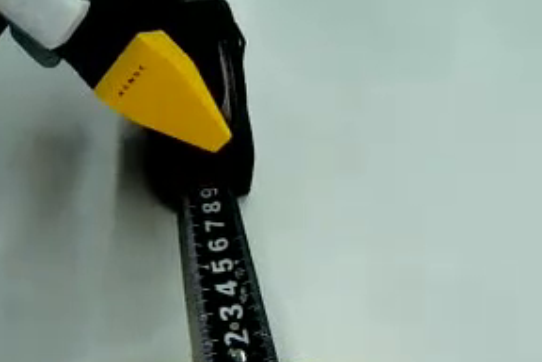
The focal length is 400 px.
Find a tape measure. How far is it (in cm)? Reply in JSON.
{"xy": [230, 327], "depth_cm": 12.0}
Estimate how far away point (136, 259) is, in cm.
16.4
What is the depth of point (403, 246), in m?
0.162
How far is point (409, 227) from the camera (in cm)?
16.9
